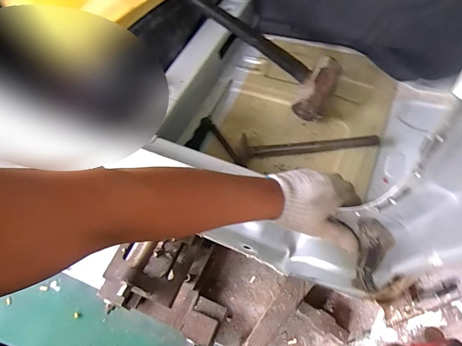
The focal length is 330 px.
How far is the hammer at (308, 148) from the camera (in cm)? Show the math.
Opposite edges: (238, 144), (380, 145)
Physical span parallel to the image plane: about 32.1 cm
Apparent span = sqrt((380 - 238)^2 + (145 - 144)^2) = 142 px
Distance from the camera = focal length * physical span / apparent span = 330 * 32.1 / 142 = 74.6 cm
